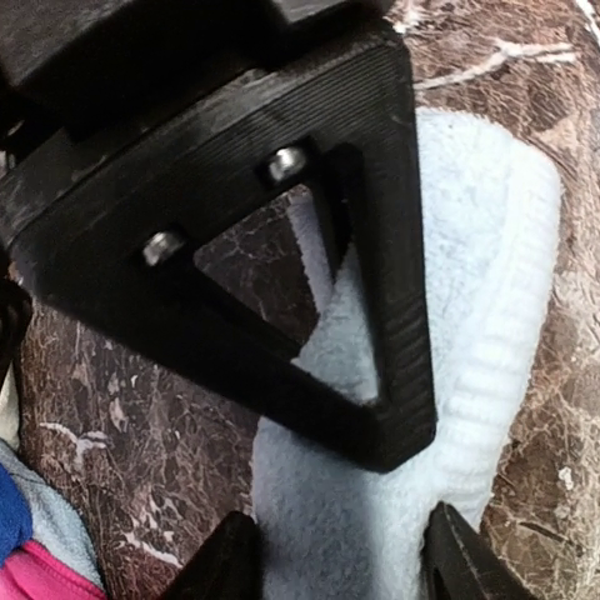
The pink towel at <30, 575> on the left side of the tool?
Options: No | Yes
Yes
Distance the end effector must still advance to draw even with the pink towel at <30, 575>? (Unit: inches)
0.9 in
